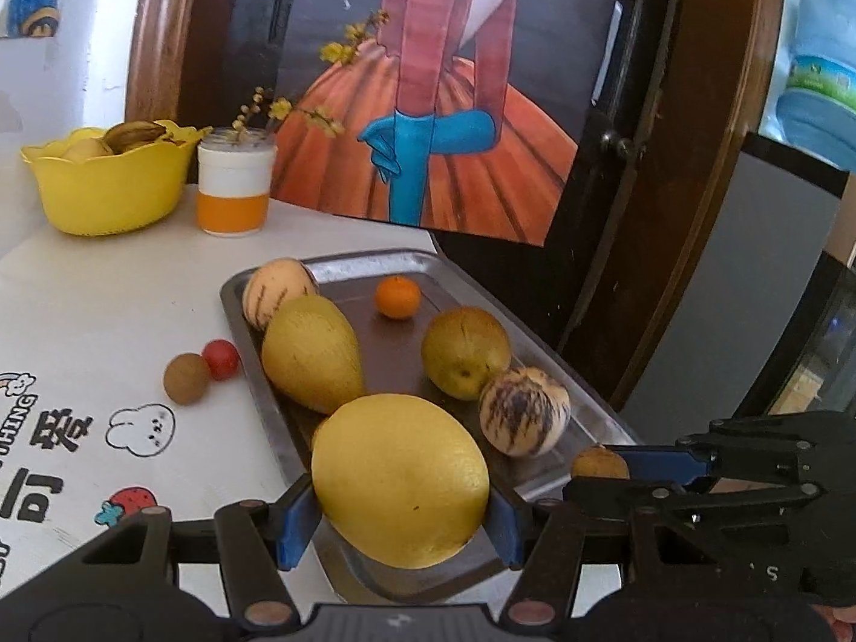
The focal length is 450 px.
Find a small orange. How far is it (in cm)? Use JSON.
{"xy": [398, 297], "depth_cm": 31.9}
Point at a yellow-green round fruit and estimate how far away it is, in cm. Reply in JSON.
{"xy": [466, 351], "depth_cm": 24.6}
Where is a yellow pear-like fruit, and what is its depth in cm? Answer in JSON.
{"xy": [312, 360], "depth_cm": 22.1}
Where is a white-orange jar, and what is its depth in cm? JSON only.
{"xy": [233, 188], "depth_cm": 38.8}
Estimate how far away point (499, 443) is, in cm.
22.3
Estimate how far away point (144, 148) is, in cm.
31.1
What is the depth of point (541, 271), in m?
0.949
